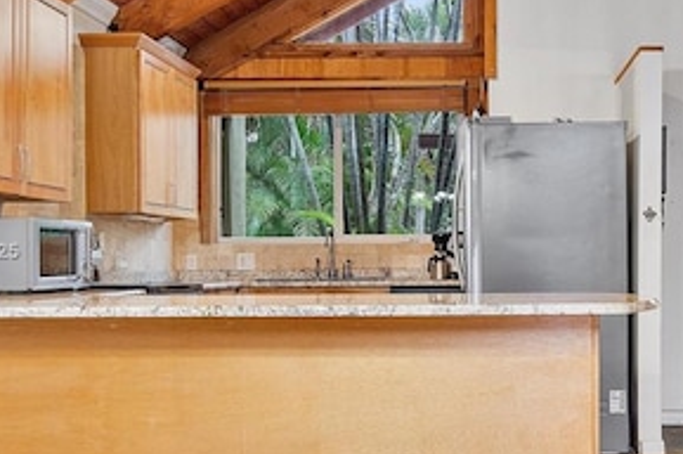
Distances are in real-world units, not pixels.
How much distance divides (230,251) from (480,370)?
12.7 feet

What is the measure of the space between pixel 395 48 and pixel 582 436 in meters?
4.05

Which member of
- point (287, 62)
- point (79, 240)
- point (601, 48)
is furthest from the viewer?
point (287, 62)

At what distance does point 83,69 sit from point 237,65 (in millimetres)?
1485

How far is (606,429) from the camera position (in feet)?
14.7

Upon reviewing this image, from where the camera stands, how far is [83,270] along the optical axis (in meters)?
4.40

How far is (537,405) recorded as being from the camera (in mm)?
2653

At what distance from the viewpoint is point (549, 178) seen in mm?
4572

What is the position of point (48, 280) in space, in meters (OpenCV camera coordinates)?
(-1.18, 0.22, 4.01)

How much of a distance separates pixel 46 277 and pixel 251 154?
273 centimetres

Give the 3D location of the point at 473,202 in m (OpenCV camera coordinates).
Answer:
(0.66, -0.12, 4.62)

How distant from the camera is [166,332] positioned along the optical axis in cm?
285

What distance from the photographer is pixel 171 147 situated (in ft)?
18.1

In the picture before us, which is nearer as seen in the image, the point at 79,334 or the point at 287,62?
the point at 79,334

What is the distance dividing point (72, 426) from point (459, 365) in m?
1.17

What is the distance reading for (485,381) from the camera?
105 inches

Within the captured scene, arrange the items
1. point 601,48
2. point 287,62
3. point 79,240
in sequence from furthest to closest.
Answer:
1. point 287,62
2. point 601,48
3. point 79,240

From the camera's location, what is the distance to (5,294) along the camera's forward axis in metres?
3.83

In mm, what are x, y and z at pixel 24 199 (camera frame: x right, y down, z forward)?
(-1279, -108, 4046)

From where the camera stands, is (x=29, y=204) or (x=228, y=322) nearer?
(x=228, y=322)

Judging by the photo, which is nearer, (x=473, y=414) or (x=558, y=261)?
(x=473, y=414)

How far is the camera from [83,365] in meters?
2.89

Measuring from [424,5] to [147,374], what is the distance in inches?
164
